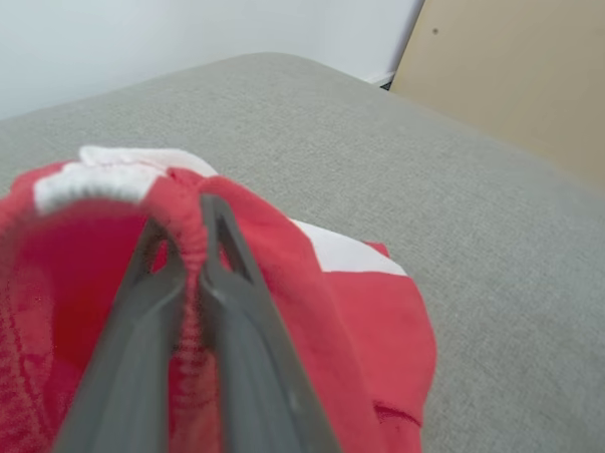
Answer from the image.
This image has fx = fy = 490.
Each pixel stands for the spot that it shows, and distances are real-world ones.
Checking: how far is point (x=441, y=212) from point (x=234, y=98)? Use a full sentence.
In the real scene, point (x=441, y=212) and point (x=234, y=98) are separated by 20.3cm, point to point.
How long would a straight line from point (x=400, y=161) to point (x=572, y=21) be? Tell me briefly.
The distance of point (x=400, y=161) from point (x=572, y=21) is about 80.6cm.
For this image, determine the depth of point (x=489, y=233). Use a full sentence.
From where the picture was taken, point (x=489, y=233) is about 38.6cm away.
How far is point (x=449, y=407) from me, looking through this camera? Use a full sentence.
Relative to the camera, point (x=449, y=407) sits at a depth of 24.3cm.
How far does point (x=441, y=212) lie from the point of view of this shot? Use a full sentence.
From where the picture was taken, point (x=441, y=212) is about 38.5cm away.
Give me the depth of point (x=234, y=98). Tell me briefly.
Looking through the camera, point (x=234, y=98) is about 44.9cm away.
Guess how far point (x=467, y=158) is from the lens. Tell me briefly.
Point (x=467, y=158) appears at a camera distance of 48.0cm.
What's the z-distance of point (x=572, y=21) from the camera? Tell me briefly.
The camera's distance to point (x=572, y=21) comes out to 103.3cm.
